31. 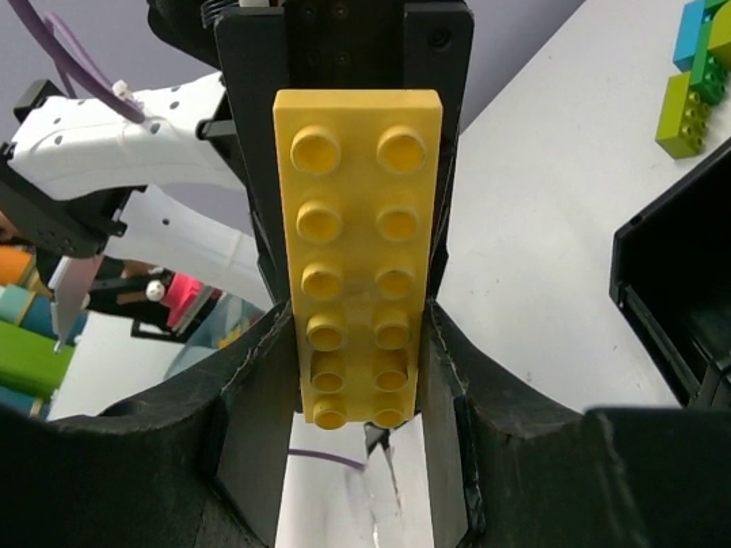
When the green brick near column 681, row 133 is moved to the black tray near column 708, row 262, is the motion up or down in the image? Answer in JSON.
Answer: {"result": "down"}
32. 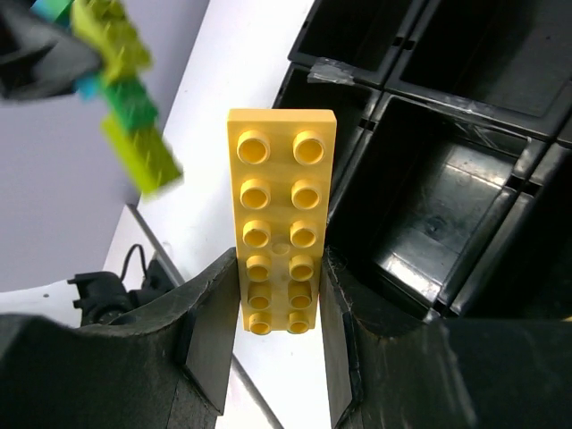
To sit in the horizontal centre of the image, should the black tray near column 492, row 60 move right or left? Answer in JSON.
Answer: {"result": "left"}
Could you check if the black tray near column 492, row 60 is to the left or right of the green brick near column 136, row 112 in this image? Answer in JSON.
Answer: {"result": "right"}
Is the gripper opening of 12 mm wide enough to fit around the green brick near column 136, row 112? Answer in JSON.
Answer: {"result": false}
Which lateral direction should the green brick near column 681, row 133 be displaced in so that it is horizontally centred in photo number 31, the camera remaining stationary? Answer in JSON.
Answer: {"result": "left"}
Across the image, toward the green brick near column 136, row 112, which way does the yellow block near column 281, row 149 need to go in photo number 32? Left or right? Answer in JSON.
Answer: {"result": "left"}
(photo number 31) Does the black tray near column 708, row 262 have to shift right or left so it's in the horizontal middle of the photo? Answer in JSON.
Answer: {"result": "left"}
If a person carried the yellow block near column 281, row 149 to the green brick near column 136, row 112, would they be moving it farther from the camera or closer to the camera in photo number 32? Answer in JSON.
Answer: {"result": "farther"}
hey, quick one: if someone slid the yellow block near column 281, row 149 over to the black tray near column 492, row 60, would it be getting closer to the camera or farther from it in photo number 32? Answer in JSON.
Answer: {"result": "farther"}
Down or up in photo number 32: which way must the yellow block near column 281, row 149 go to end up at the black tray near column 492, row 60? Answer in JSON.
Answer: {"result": "up"}
